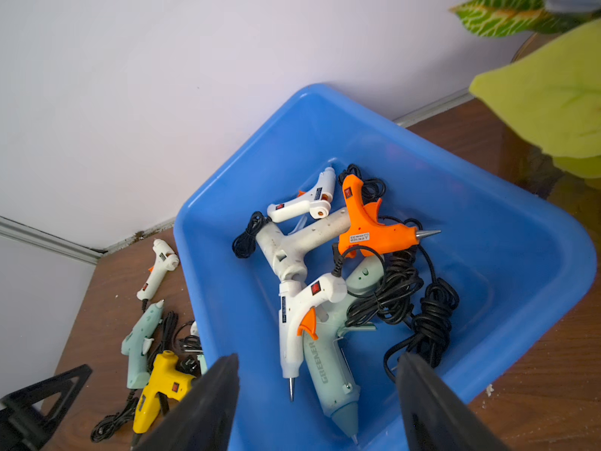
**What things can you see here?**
I can see several glue guns with black cords, a plastic bin, green leaves, a wooden surface and a pale wall.

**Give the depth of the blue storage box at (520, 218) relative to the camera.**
Around 18.4 cm

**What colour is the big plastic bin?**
The big plastic bin is blue.

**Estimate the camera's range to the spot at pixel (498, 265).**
Around 24.1 cm

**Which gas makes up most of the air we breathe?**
Nitrogen

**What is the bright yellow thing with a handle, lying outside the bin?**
A glue gun

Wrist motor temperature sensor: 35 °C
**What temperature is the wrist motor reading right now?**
35 °C

